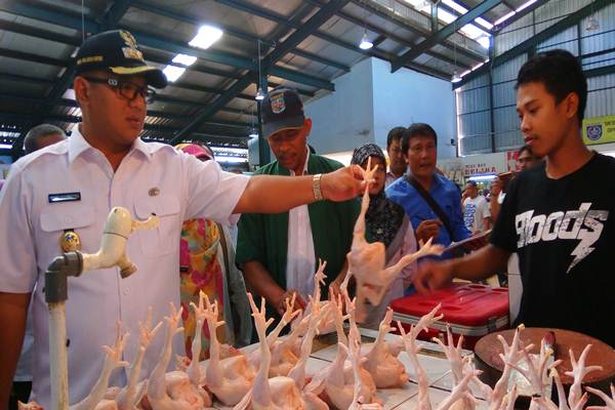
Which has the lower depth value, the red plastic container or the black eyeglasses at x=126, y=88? The nearer one is the black eyeglasses.
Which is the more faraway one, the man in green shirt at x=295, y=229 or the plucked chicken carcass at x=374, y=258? It would be the man in green shirt.
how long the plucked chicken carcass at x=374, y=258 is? Maybe 1.3 feet.
